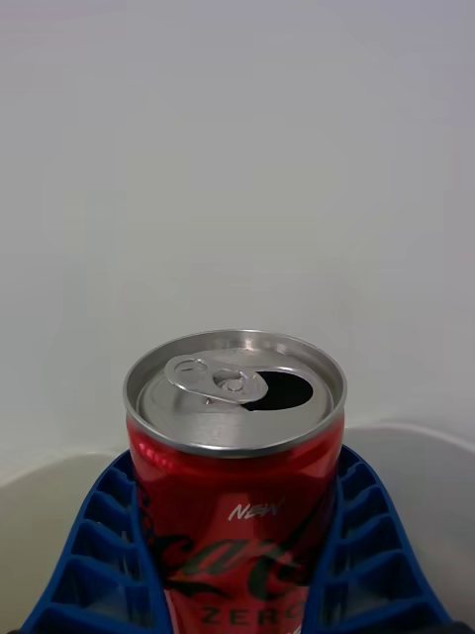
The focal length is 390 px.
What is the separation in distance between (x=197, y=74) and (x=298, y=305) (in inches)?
6.51

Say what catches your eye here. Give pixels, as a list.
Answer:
- red Coca-Cola Zero can (237, 475)

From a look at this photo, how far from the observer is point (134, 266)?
28.8cm

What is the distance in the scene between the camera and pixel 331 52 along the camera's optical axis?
0.757 ft

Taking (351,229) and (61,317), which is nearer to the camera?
(351,229)

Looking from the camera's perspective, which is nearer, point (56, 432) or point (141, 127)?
point (141, 127)

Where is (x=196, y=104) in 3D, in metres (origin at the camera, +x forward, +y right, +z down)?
(0.247, -0.025, -0.137)

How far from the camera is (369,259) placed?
0.877ft

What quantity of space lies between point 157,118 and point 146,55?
3.6 centimetres

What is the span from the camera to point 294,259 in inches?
10.78

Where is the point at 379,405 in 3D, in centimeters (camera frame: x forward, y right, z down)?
(30.7, 11.4, 7.0)

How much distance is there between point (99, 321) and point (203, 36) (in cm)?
20.9

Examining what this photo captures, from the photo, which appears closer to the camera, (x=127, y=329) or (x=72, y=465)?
(x=127, y=329)

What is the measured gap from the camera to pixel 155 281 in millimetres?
291

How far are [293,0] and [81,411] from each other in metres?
0.342

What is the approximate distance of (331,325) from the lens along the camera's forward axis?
0.287 meters

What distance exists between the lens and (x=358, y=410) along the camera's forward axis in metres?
0.311

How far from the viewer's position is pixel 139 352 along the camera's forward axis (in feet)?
1.030
